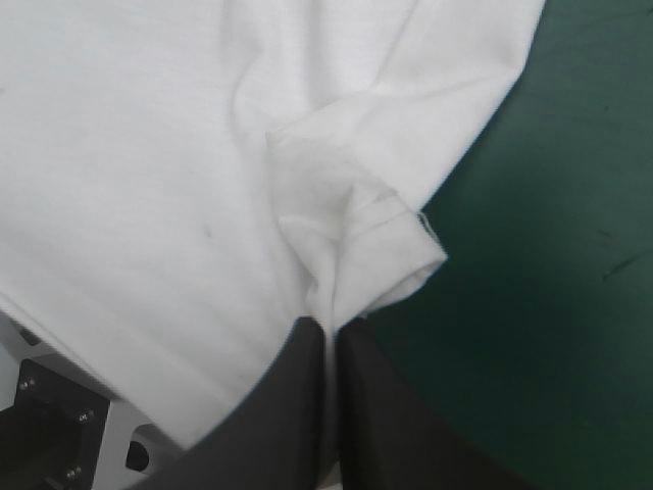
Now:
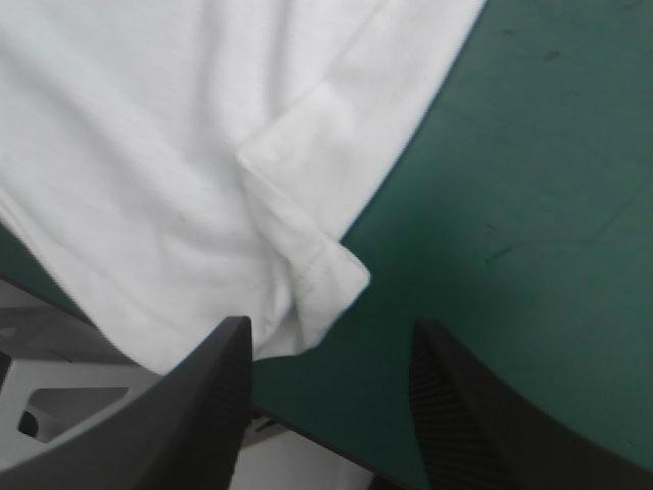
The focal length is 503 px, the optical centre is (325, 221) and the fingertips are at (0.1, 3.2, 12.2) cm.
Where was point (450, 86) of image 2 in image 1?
[533, 61]
